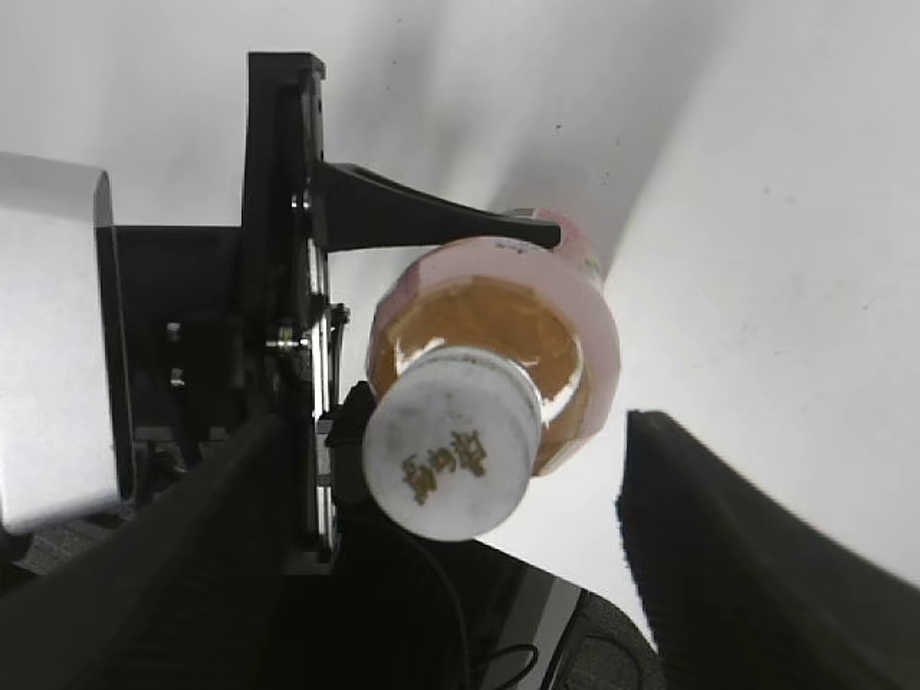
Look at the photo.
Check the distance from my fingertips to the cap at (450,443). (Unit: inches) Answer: 0.4 inches in a straight line.
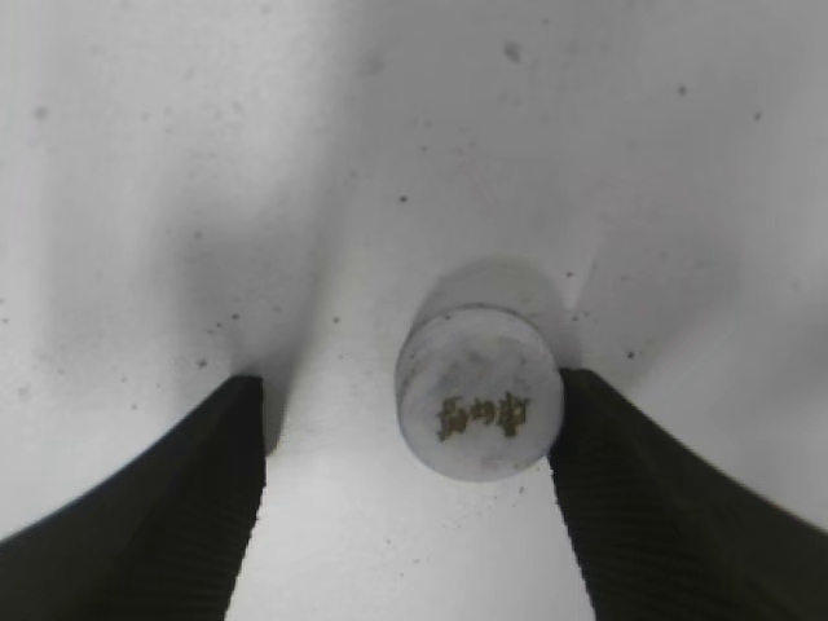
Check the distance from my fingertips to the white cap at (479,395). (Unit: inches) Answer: 0.8 inches in a straight line.
